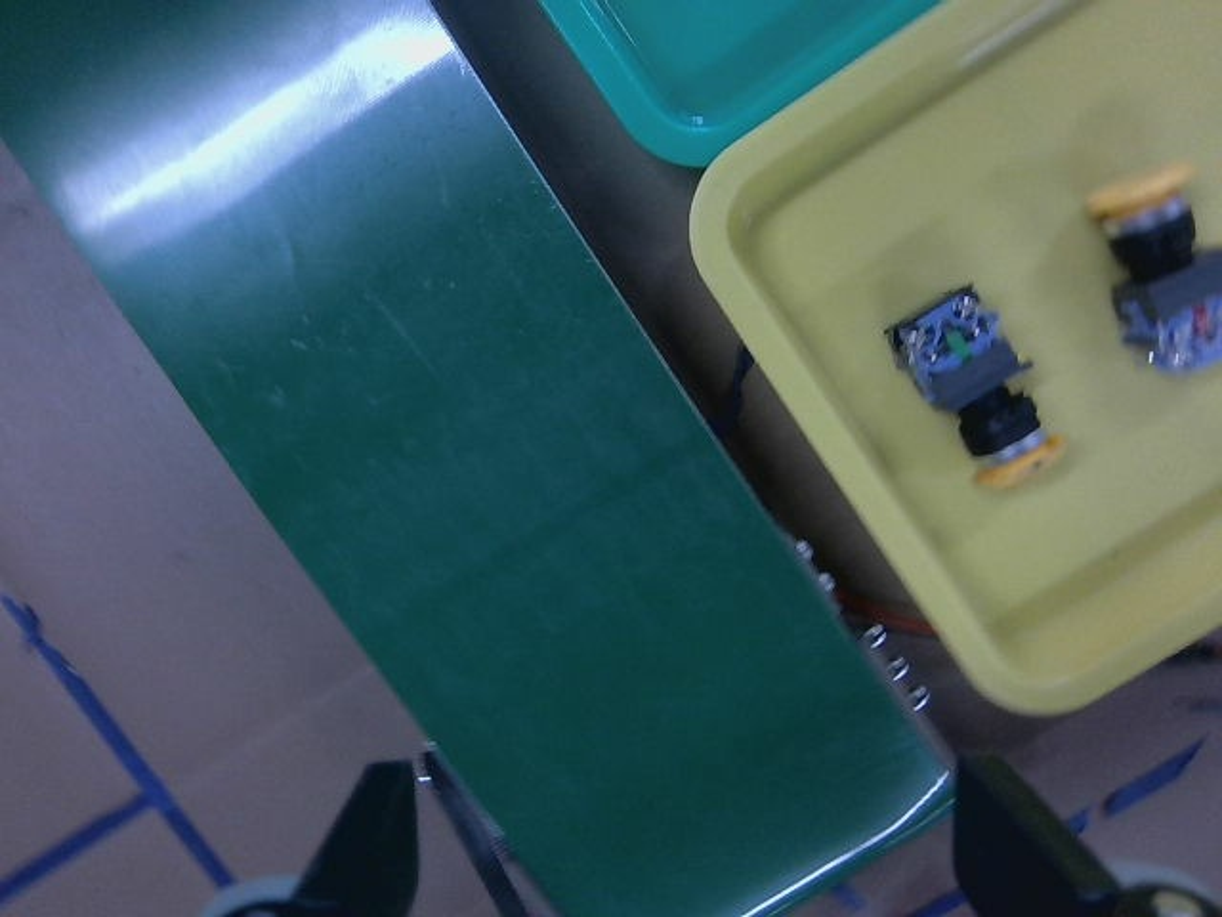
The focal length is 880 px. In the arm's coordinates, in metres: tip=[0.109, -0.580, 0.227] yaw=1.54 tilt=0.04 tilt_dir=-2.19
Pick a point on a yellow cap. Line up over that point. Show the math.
Yellow cap: pixel (1007, 476)
Where the gripper would land: (665, 592)
Gap right in the image ≈ 0.133 m
Gap up in the image ≈ 0.036 m
Image right, in the arm's axes = (cos(yaw), sin(yaw)) = (cos(1.54), sin(1.54)) = (0.031, 1.000)
Image up, in the arm's axes = (-sin(yaw), cos(yaw)) = (-1.000, 0.031)
Move = gap right × image right + gap up × image up = 0.133 × (0.031, 1.000) + 0.036 × (-1.000, 0.031) = (-0.032, 0.134) m
Target = tip + move = (0.109, -0.580) + (-0.032, 0.134) = (0.077, -0.446) m
Distance to move = √((-0.032)² + 0.134²) = 0.138 m
Already lined up (within 0.02 m)? 0.138 ≥ 0.02, so no
